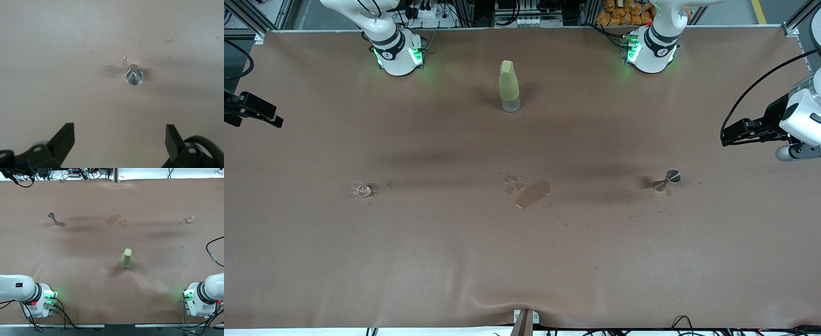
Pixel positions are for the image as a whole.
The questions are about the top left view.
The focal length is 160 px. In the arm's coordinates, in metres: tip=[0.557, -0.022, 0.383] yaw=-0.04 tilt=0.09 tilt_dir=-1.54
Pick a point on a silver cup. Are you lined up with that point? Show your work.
Silver cup: pixel (134, 76)
Spot straight below the gripper: (126, 71)
Gap right in the image ~ 0.025 m
Gap up in the image ~ 0.004 m
Image right, in the arm's axes = (cos(yaw), sin(yaw)) = (cos(-0.04), sin(-0.04)) = (0.999, -0.040)
Image up, in the arm's axes = (-sin(yaw), cos(yaw)) = (0.040, 0.999)
Move = gap right * image right + gap up * image up = 0.025 * (0.999, -0.040) + 0.004 * (0.040, 0.999) = (0.025, 0.003) m
Goal = tip + move = (0.557, -0.022) + (0.025, 0.003) = (0.582, -0.019) m
Length of the move = sqrt(0.025**2 + 0.003**2) = 0.025 m
Lined up (within 0.02 m)? 0.025 >= 0.02, so no
